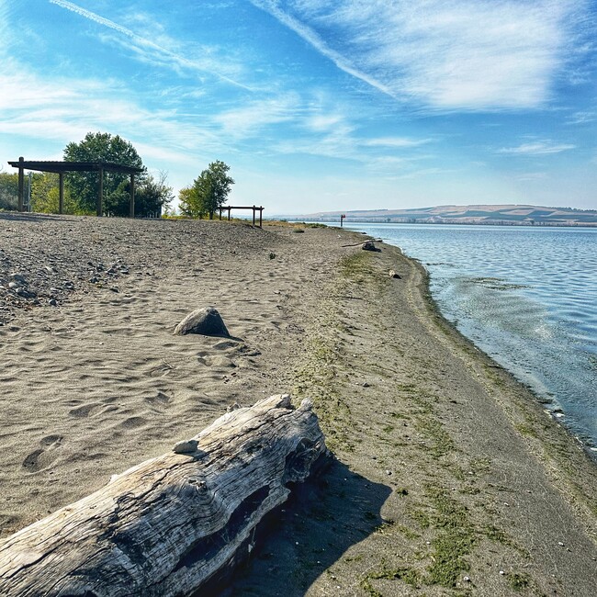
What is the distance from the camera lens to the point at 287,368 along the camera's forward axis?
315 inches

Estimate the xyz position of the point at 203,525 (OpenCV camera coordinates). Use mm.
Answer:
(-587, 1404, 3215)

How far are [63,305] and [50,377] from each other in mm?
3858

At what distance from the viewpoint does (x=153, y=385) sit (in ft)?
21.4

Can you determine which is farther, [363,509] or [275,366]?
[275,366]

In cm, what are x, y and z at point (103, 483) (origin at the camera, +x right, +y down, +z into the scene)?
(-162, 154, 432)

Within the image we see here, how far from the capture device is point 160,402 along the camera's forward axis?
19.9 ft

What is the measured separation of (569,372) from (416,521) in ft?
24.2

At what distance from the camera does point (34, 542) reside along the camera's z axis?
2.71 metres

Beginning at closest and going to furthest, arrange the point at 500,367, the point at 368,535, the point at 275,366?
the point at 368,535
the point at 275,366
the point at 500,367

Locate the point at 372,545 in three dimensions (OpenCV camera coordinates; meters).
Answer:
(0.57, 1.89, 3.99)

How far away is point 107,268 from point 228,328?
532 cm

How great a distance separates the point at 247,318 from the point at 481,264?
28763mm

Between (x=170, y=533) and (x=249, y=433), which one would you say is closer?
(x=170, y=533)

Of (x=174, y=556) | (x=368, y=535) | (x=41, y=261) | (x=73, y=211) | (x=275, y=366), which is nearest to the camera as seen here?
(x=174, y=556)

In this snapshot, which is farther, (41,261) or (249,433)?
(41,261)

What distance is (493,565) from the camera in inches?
154

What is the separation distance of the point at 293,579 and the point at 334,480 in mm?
1407

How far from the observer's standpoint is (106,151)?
53.8 m

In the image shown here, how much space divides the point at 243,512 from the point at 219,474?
0.33 m

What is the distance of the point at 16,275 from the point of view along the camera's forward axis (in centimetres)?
1039

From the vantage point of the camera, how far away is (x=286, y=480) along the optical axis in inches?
165

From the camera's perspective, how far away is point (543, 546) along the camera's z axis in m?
4.27
